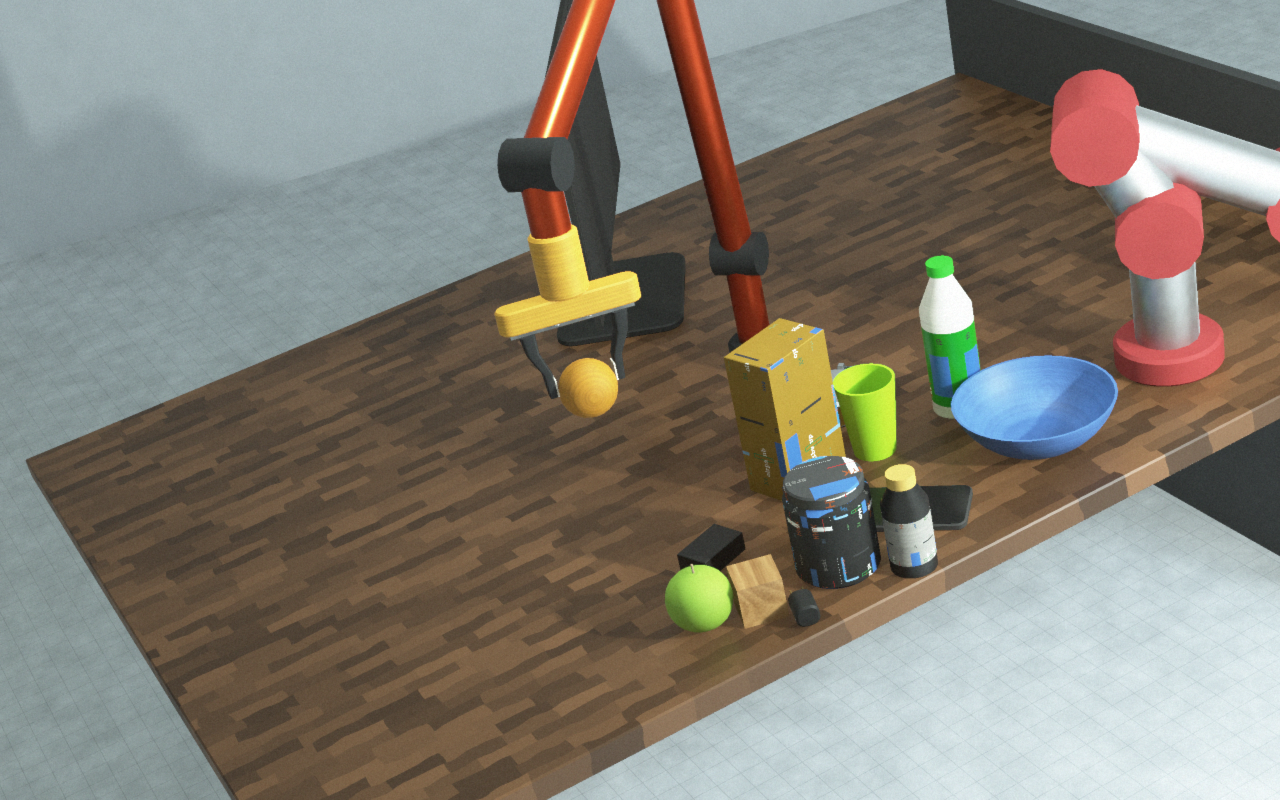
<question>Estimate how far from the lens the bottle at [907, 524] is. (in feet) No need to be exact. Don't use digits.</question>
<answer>seven feet</answer>
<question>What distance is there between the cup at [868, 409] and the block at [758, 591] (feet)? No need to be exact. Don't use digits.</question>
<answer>one foot</answer>
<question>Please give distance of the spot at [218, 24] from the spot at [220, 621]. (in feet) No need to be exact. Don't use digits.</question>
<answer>nine feet</answer>
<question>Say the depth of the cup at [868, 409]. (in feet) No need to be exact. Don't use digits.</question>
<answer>seven feet</answer>
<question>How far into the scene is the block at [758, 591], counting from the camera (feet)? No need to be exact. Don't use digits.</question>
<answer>seven feet</answer>
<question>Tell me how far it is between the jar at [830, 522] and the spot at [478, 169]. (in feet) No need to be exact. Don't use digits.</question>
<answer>ten feet</answer>
